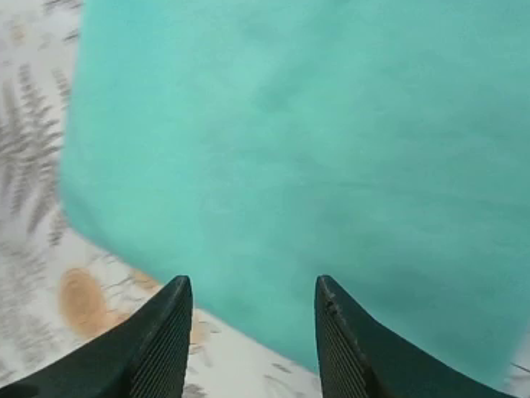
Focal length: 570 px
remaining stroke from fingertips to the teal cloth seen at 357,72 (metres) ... 0.079
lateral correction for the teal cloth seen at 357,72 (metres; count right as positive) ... 0.035
